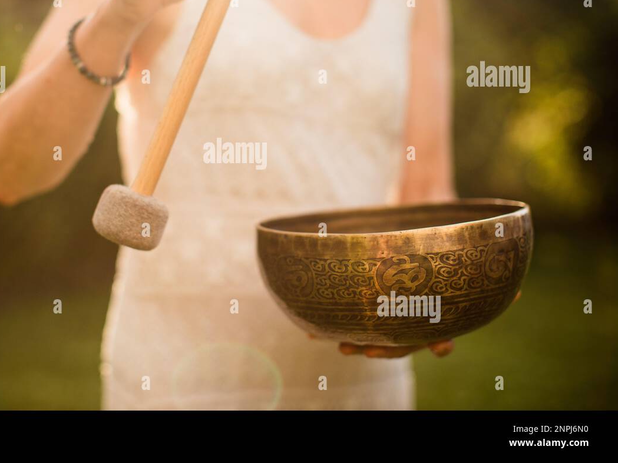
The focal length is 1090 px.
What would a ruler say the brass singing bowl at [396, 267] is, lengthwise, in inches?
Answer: ~8.3 inches
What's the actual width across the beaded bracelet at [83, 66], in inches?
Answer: ~2.3 inches
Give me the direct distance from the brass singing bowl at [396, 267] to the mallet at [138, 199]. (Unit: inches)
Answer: ~8.1 inches
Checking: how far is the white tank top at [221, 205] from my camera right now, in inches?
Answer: ~42.7 inches
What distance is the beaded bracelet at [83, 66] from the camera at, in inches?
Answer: ~36.7 inches
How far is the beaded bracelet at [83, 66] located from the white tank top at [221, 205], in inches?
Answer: ~9.0 inches
